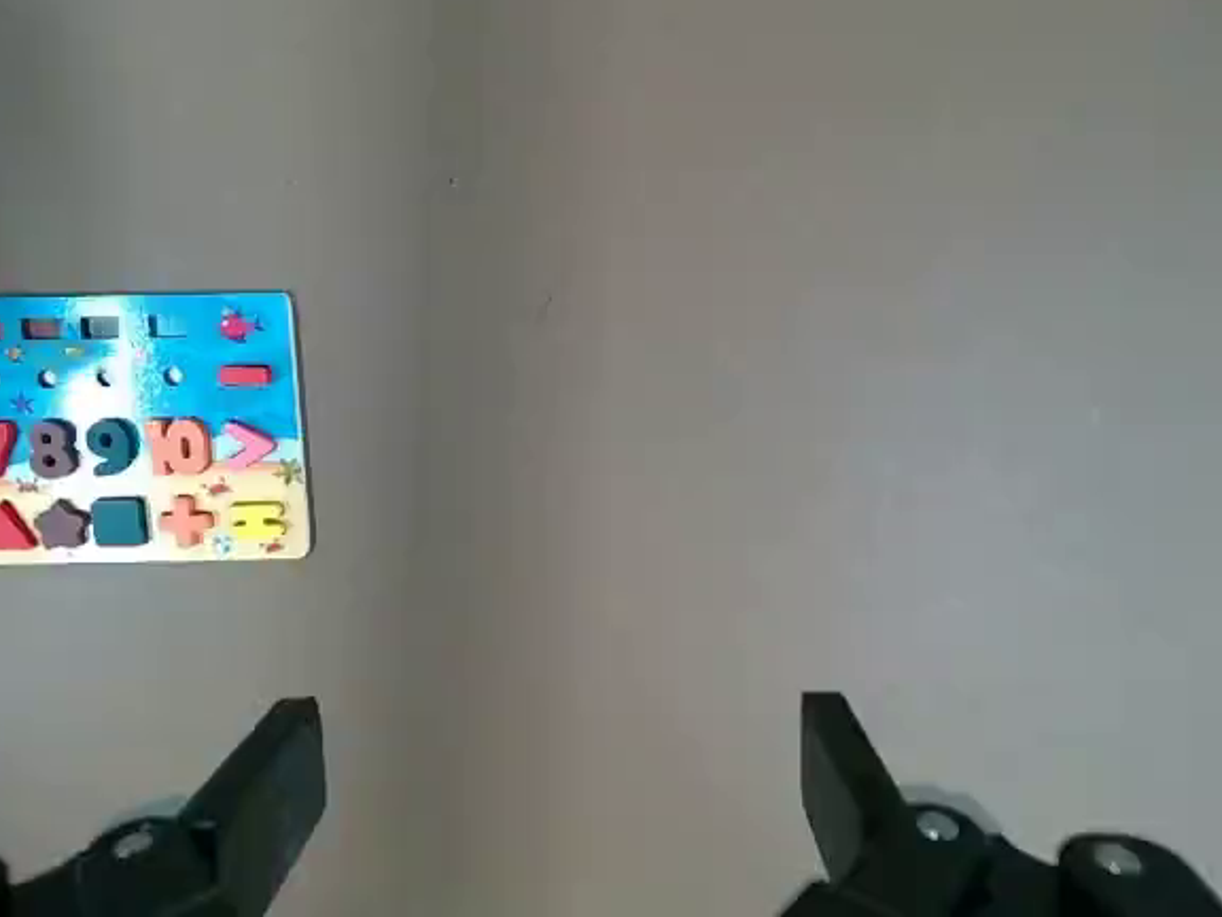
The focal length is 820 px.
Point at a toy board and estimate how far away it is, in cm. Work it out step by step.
Pixel: (113, 427)
Edge pixels: (118, 296), (122, 559)
Size in pixels = √((122 − 118)² + (559 − 296)²) = 263 px
Actual size ≈ 17.8 cm
Distance = focal length × actual size / size in pixels = 820 × 17.8 / 263 = 55.5 cm
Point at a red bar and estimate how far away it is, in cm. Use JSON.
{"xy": [232, 374], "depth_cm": 53.6}
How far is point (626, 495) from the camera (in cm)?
54.9
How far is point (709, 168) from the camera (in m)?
0.514
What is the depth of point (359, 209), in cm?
52.1
